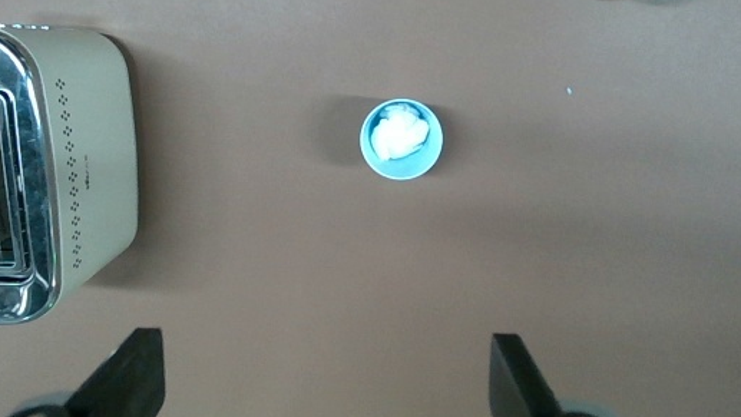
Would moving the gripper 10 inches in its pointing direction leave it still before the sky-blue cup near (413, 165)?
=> yep
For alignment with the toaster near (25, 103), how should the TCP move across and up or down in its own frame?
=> left by 10.1 inches, up by 3.1 inches
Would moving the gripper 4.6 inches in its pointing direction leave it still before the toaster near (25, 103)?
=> yep
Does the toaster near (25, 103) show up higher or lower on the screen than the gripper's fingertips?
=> higher
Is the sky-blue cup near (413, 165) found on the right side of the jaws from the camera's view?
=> yep
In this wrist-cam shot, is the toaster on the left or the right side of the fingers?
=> left
